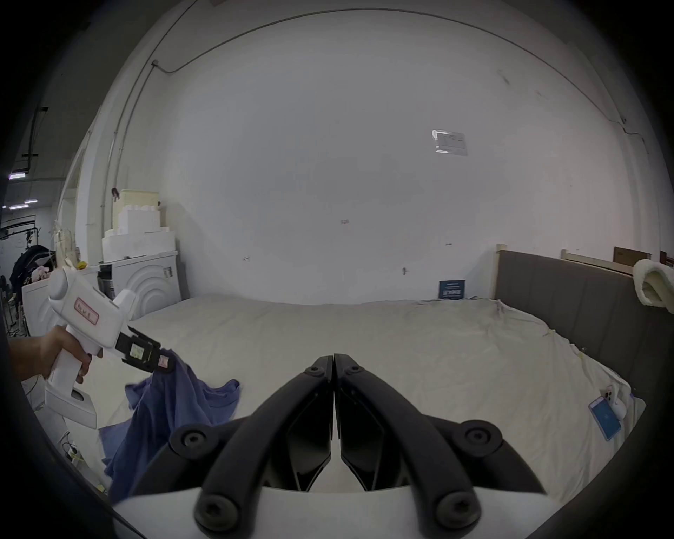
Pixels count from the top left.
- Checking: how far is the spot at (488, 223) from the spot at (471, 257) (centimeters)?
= 25.3
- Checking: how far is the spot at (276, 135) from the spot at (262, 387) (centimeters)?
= 134.1
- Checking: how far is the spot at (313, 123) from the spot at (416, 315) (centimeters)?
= 124.5
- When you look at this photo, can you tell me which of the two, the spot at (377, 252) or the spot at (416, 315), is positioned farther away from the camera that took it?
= spot at (377, 252)
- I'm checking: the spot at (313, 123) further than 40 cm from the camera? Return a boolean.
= true
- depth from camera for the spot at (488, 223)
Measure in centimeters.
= 98.7
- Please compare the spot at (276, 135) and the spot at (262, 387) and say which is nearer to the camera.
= spot at (262, 387)
